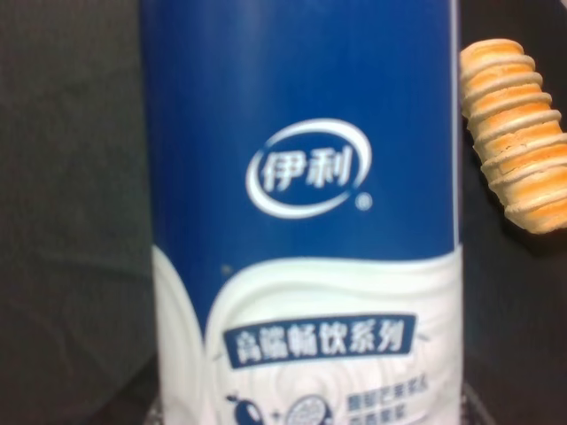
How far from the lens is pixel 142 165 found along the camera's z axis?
34.3 cm

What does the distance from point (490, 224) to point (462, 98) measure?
0.10m

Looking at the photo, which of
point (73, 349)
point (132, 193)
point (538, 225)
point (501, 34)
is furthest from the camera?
point (501, 34)

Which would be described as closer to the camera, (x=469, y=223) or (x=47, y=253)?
(x=47, y=253)

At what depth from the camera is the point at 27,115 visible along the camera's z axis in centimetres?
33.6

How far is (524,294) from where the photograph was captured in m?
0.38

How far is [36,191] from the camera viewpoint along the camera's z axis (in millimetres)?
321

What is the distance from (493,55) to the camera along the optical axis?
404 millimetres

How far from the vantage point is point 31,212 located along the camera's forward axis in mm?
317

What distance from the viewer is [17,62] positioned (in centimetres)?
34.6

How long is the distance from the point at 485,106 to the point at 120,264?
10.97 inches

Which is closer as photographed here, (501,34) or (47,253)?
(47,253)

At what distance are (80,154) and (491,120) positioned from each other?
11.25 inches

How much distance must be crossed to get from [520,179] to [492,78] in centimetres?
8.0

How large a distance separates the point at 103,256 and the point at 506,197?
0.28 metres

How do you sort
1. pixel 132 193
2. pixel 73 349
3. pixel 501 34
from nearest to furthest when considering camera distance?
pixel 73 349
pixel 132 193
pixel 501 34

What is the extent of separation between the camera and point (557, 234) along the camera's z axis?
40.1 centimetres

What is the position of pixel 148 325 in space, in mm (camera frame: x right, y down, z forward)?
(-77, 63, 312)

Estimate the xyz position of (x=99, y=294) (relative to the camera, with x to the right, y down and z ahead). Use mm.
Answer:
(-105, 45, 310)

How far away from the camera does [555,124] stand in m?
0.39

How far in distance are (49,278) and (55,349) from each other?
4.0 cm

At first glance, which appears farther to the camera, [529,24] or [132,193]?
[529,24]

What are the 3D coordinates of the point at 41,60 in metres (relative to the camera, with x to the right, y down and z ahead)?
(-0.156, -0.101, 0.351)
